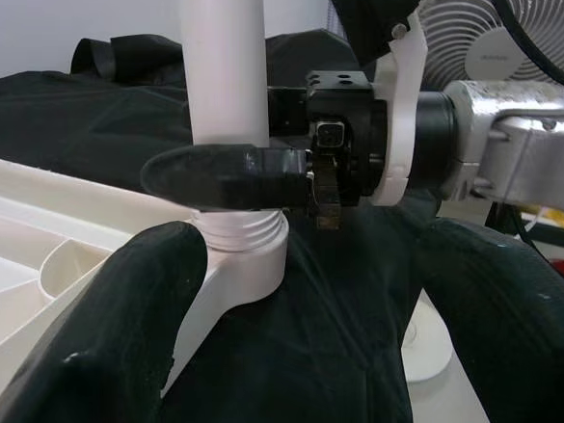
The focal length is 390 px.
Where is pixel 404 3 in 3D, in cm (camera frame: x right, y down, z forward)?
(4.0, -6.8, 12.9)

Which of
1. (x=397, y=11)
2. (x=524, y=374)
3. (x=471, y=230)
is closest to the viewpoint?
(x=524, y=374)

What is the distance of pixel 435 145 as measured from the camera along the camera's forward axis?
0.166 metres

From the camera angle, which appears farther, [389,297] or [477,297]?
[389,297]

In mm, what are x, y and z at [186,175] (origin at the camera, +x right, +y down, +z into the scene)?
(-37, -13, 150)

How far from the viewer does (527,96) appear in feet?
0.541

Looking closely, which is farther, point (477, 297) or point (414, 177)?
point (414, 177)

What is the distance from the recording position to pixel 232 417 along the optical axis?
16.1 cm

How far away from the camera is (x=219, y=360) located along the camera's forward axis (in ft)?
0.599

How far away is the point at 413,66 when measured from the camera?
147mm

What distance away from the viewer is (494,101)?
16.2 centimetres

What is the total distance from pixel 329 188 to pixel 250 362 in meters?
0.091

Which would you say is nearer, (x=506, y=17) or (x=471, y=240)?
(x=471, y=240)

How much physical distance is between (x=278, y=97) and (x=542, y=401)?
0.153m

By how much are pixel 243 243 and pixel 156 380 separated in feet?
0.373

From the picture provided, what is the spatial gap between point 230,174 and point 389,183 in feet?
0.221

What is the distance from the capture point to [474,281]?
75 millimetres

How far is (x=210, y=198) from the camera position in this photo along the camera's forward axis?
15.2 cm

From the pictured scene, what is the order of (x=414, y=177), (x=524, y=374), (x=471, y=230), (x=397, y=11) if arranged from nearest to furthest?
(x=524, y=374) < (x=471, y=230) < (x=397, y=11) < (x=414, y=177)

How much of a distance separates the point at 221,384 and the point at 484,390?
0.127m

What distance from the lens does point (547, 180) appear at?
0.168 meters

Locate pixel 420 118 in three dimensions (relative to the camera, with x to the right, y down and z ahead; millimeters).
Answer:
(58, -39, 165)

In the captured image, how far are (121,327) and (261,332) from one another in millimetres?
143
